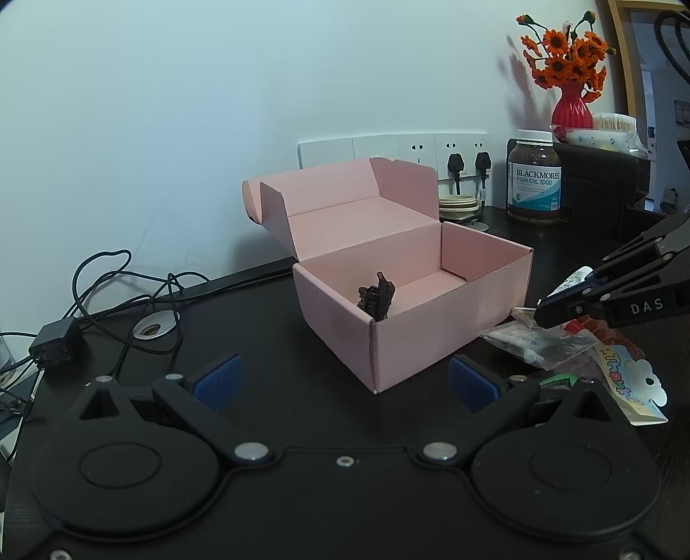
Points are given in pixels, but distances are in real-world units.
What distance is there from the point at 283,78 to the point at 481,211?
1.356 feet

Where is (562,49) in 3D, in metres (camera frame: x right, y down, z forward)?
(0.455, -0.482, 0.421)

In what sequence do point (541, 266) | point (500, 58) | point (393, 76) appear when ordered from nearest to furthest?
point (541, 266) → point (393, 76) → point (500, 58)

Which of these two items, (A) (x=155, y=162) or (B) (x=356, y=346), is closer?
(B) (x=356, y=346)

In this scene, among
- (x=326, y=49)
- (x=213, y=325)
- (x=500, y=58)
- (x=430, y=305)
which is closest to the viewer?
(x=430, y=305)

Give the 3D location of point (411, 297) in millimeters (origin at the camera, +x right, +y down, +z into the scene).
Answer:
(65, 17, 311)

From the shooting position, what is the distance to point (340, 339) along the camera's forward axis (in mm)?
224

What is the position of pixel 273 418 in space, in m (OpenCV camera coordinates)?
(-0.046, 0.089, 0.191)

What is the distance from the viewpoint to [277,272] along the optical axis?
16.05 inches

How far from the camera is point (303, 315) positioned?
308 millimetres

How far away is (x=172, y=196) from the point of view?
0.375m

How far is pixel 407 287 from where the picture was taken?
32.9 centimetres

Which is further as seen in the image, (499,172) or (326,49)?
(499,172)

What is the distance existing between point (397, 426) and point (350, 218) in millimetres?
233

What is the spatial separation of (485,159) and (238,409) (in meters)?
0.629

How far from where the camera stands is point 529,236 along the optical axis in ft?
1.455

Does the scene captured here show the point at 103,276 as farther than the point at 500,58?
No

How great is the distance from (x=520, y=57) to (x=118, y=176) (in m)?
0.903

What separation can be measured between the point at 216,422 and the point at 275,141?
0.424 metres

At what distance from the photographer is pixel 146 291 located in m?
0.389

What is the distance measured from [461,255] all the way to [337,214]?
0.144 m

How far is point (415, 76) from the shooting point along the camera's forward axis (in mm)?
484

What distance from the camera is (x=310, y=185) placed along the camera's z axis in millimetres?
375
